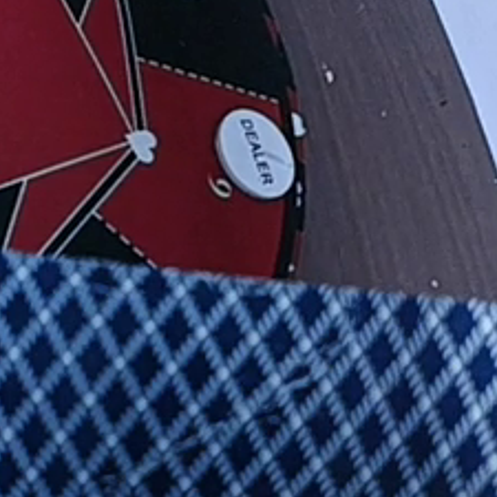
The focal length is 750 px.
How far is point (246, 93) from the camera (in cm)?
36.5
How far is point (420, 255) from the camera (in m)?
0.43
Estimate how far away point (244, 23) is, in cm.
37.8
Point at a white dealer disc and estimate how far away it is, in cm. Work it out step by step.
Location: (250, 155)
Edge pixels: (221, 120), (290, 189)
Size in the image = √((290 - 221)² + (189 - 120)²) = 98 px
True size ≈ 4.8 cm
Distance = focal length × true size / size in the image = 750 × 4.8 / 98 = 36.7 cm
